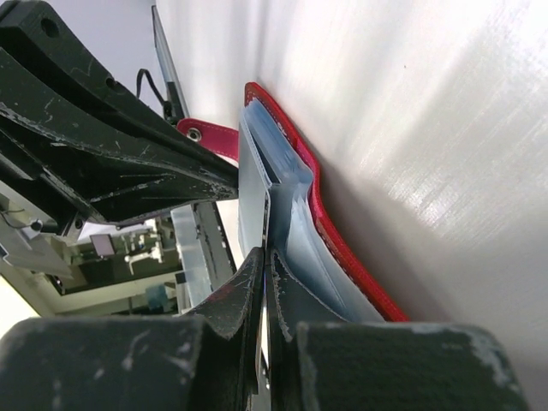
> distance camera pixel (185, 70)
Give it in cm. No need to be exact.
38 centimetres
> Check which of pixel (369, 247) and pixel (113, 89) is farther from the camera.
Pixel (113, 89)
> Between pixel (24, 305) and pixel (323, 254), how far is it in cm? No need to be exact.
521 centimetres
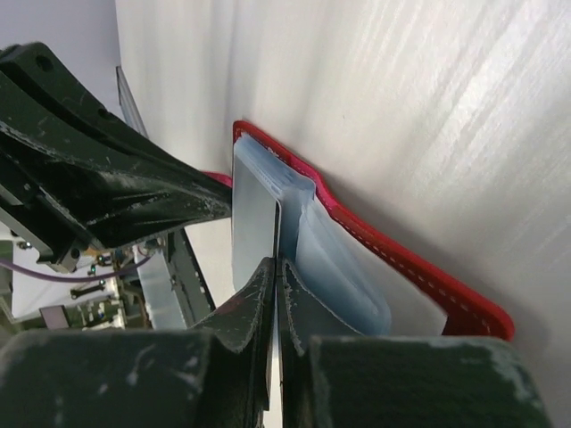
> distance camera pixel (67, 168)
Give it in cm. No need to be exact.
18 centimetres
> Check which of pixel (488, 77) and pixel (39, 315) is farther from the camera.
Pixel (39, 315)
> Between pixel (39, 315) and pixel (366, 289), how far is it in cm? No need to be exact.
391 centimetres
